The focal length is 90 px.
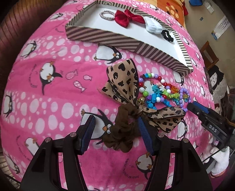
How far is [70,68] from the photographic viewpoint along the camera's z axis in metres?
0.13

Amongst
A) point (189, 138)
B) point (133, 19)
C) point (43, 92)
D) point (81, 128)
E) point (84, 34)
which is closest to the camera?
point (81, 128)

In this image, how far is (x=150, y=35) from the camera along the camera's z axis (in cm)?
21.8

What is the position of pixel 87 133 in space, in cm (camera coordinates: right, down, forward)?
(-3.0, 3.8, 8.5)

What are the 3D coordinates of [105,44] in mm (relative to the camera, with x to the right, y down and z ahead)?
(-22, -104, 160)

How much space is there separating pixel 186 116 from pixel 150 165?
147 mm

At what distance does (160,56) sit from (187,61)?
0.13 m

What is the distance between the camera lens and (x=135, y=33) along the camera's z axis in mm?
200

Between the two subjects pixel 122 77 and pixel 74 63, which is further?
pixel 74 63

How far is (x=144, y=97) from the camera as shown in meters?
0.15

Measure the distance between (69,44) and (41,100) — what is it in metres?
0.12

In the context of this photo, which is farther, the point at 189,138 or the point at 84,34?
the point at 189,138

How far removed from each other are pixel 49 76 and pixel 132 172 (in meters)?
0.21

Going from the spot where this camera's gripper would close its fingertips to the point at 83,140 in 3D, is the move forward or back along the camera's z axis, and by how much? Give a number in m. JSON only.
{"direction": "back", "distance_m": 0.060}

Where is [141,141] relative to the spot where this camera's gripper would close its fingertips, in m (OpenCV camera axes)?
(0.042, 0.041, 0.001)

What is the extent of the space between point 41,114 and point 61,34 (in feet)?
0.56

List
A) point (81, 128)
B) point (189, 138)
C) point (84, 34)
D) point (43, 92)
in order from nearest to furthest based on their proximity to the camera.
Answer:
point (81, 128) < point (43, 92) < point (84, 34) < point (189, 138)

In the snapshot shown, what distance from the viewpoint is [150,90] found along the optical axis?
0.16 meters

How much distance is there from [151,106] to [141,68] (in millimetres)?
76

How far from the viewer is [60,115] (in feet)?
0.36

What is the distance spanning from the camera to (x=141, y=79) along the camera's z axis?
15.3 cm

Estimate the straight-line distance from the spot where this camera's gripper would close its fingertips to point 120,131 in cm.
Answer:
3.2

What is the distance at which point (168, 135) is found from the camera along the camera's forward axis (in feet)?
0.48

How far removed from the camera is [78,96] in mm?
125

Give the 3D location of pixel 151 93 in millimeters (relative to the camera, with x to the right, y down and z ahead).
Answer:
(65, -4, 159)

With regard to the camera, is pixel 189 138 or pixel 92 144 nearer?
pixel 92 144

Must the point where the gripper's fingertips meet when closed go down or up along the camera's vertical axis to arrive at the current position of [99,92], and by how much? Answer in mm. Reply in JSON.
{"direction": "up", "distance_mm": 41}
